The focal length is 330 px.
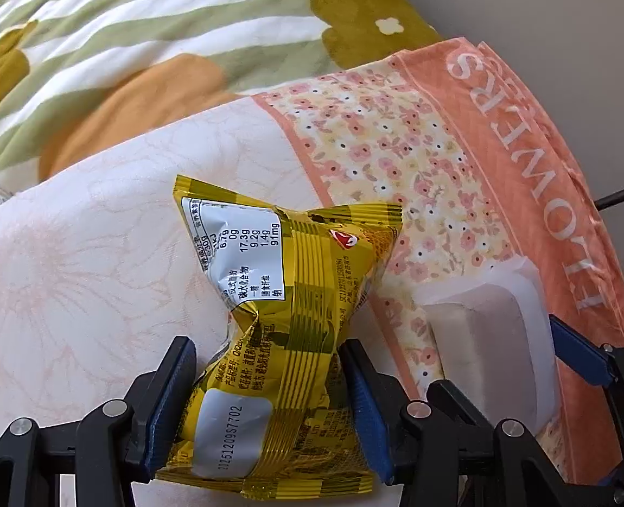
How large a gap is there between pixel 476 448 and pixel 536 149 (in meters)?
0.211

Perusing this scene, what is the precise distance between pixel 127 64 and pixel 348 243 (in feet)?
1.485

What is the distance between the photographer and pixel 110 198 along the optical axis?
13.9 centimetres

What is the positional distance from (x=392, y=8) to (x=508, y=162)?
531mm

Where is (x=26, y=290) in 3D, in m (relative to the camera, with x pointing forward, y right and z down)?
(0.116, -0.135, 0.017)

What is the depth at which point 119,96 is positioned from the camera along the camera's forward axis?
352 mm

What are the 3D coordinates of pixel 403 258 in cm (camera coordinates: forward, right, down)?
(17.6, 5.0, 0.2)

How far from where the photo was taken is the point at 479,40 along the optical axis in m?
0.573

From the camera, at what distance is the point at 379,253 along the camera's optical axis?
0.112m

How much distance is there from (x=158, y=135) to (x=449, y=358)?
194 mm

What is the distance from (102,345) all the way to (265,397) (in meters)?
0.086

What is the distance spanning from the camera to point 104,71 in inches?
13.65

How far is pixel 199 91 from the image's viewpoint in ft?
1.265

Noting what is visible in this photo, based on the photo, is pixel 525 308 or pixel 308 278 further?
pixel 525 308

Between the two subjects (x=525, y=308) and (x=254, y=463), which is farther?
(x=525, y=308)

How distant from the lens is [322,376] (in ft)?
0.297

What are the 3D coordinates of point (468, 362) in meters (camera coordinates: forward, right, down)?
(0.141, 0.076, 0.050)

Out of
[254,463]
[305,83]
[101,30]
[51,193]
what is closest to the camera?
[254,463]

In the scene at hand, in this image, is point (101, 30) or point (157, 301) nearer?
point (157, 301)

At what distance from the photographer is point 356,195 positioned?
177 millimetres

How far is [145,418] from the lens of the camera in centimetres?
6.6

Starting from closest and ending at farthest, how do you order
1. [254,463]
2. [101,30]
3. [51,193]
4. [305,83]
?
[254,463], [51,193], [305,83], [101,30]

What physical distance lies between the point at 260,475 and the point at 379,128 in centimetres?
19.0
